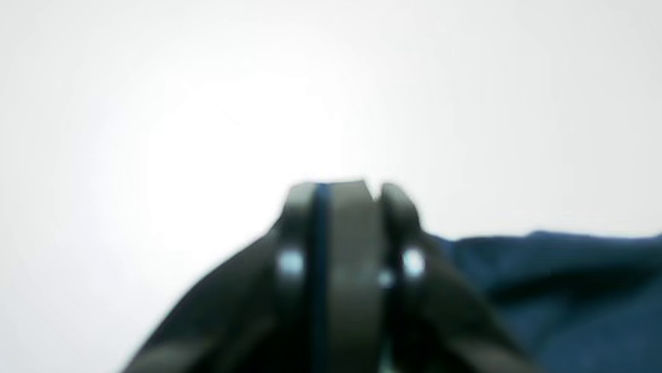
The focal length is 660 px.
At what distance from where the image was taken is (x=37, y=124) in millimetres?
152

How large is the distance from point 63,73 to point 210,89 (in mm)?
35

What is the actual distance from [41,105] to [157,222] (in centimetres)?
4.0

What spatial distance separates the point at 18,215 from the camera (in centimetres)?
14.2

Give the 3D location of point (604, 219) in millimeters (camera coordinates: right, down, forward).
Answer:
(63, 8, 151)

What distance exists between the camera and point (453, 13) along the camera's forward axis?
171mm

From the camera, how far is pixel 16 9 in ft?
0.54

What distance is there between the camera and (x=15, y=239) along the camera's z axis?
14.0 centimetres

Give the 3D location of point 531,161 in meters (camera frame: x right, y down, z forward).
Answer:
(0.047, -0.006, 0.156)

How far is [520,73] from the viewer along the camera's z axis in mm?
166

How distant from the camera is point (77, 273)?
0.14 meters

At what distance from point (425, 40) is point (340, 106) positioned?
29 millimetres

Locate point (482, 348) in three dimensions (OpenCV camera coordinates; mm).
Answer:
(20, 21, 84)

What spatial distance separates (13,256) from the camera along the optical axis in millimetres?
138

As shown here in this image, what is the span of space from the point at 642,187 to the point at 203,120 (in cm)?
10.4

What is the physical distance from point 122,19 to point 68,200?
4.8 cm

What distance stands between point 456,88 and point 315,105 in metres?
0.04

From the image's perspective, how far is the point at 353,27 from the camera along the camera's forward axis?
0.549 ft
